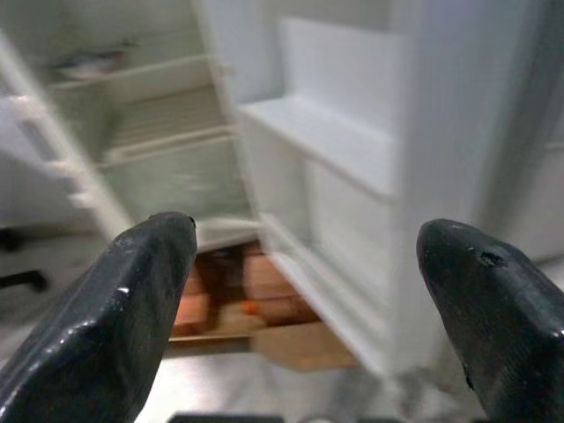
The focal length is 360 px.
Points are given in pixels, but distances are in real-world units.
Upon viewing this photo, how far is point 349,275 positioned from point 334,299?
0.048 metres

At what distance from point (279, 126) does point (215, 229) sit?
46.3cm

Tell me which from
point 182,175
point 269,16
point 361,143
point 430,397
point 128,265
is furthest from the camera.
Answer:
point 182,175

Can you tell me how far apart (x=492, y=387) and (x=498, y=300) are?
0.018 m

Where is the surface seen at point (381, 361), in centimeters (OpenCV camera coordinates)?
(14.1, 22.0, 51.9)

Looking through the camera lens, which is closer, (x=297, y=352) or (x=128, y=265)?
(x=128, y=265)

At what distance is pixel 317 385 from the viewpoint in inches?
32.22

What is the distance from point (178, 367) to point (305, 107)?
71.2 cm

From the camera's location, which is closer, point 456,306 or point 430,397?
point 456,306

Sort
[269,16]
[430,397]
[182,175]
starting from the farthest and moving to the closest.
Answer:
[182,175], [430,397], [269,16]

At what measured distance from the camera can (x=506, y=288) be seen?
0.066 metres

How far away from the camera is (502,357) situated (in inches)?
2.63

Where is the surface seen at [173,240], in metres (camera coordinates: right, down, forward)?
(-0.027, 0.007, 0.084)

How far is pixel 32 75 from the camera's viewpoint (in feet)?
1.867

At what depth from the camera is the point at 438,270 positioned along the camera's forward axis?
0.296 ft

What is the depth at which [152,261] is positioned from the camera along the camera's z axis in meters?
0.071

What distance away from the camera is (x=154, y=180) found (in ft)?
2.721

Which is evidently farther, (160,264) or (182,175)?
(182,175)

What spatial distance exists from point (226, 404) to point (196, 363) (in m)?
0.131

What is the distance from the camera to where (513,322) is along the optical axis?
64 mm

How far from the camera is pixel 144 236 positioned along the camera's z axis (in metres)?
0.076

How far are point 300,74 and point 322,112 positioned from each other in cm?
7.8

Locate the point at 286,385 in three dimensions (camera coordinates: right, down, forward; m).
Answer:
(0.004, 0.404, 0.824)
